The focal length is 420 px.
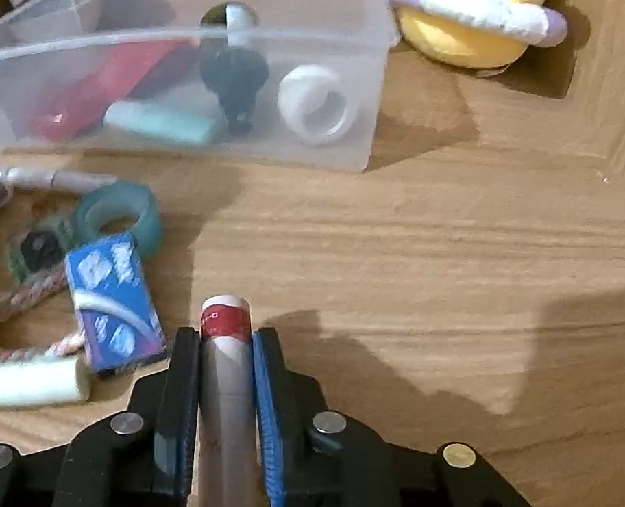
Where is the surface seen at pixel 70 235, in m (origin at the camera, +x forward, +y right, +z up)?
(0.158, -0.101, 0.007)

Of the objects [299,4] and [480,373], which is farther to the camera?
[299,4]

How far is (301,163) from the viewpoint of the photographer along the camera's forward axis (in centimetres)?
21.4

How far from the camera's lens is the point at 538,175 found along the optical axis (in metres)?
0.22

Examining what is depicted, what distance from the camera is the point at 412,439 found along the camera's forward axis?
126 mm

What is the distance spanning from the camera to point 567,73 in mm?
282

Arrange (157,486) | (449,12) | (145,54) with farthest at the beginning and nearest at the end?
(449,12)
(145,54)
(157,486)

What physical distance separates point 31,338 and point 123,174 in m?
0.10

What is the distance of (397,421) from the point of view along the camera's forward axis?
0.429 ft

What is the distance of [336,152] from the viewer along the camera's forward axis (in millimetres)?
207

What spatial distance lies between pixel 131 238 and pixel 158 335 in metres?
0.04

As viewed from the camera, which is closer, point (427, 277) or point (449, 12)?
point (427, 277)

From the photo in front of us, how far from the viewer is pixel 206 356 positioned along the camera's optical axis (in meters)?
0.11

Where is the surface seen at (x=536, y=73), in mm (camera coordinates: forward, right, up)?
(322, 212, 155)

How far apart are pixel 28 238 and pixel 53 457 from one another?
128mm

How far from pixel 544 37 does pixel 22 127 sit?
1.111 feet

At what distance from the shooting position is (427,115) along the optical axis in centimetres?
25.6

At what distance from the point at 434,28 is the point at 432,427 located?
25.7cm

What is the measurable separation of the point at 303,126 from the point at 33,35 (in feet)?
0.74

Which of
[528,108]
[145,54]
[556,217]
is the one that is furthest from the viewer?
[528,108]

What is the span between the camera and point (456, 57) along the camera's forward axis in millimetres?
282

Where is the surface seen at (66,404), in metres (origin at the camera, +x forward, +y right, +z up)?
(0.122, -0.082, -0.054)

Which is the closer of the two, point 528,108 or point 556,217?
point 556,217
